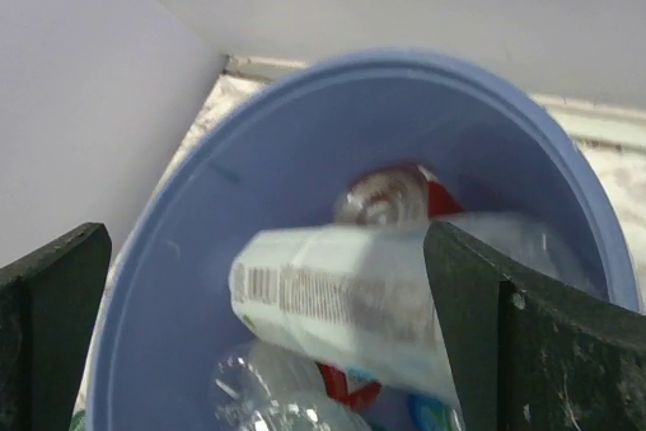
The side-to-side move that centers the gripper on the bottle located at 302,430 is 12 millimetres to the right.
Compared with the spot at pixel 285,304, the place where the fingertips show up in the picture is higher.
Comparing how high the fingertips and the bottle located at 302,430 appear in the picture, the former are higher.
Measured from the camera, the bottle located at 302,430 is 224 millimetres away.
